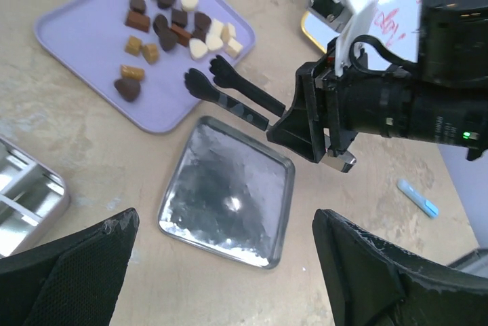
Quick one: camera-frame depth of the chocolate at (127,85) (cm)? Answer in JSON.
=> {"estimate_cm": 39.0}
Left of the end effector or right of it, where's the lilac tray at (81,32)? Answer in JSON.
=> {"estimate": "left"}
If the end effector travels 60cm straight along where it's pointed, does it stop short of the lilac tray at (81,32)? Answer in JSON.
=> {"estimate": false}
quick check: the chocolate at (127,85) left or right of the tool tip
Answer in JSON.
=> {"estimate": "left"}
